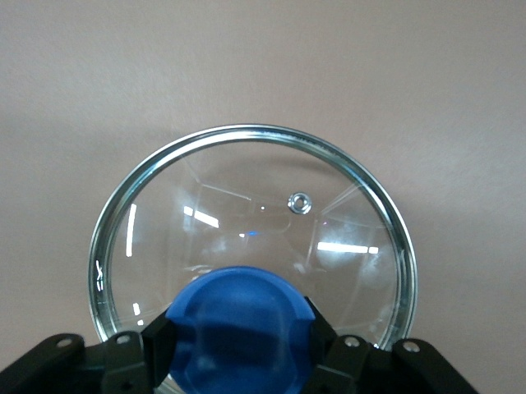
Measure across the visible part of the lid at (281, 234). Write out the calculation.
Physical span: about 16.6 cm
Edge pixels: (96, 229), (409, 239)
Span in the image = sqrt((409 - 96)^2 + (239 - 229)^2) = 313 px
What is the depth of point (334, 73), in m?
0.24
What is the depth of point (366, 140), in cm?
25.1
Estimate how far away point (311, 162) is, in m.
0.24
